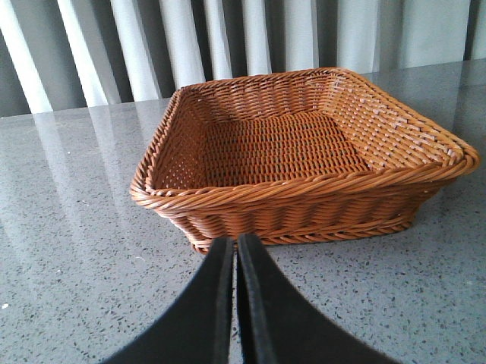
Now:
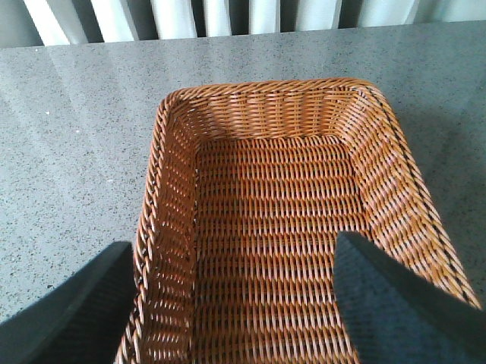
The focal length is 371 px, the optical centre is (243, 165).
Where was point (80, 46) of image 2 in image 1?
[114, 105]
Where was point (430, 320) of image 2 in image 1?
on the gripper
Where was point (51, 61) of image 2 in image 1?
[91, 112]
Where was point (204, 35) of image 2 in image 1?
hidden
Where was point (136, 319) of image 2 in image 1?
[151, 156]
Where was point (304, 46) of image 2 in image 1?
hidden
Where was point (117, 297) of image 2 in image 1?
on the gripper
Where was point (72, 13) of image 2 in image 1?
[112, 79]
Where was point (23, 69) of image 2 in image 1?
[69, 116]
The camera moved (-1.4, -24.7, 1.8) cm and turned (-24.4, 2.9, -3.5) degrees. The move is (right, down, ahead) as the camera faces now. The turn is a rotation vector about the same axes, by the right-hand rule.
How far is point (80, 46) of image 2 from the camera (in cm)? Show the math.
Same point in image 1: (114, 105)
Lens distortion: small
With the camera's turn undone = (114, 105) rotated by (24.4, -2.9, 3.5) degrees = (75, -96)
Shift in y = -96 - 46 = -142 px
Pixels from centre = -96 - 165 = -261 px
Depth = (focal length * move down - pixels from centre * move ahead) / shift = (371 * (-24.7) - (-261) * 1.8) / (-142) = (-9163.7 - (-469.8)) / (-142) = -8693.9 / (-142) = 61.2 cm
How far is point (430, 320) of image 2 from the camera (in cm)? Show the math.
Same point in image 1: it moves with the camera, so can't triangulate
Depth by eye: about 6.9 cm
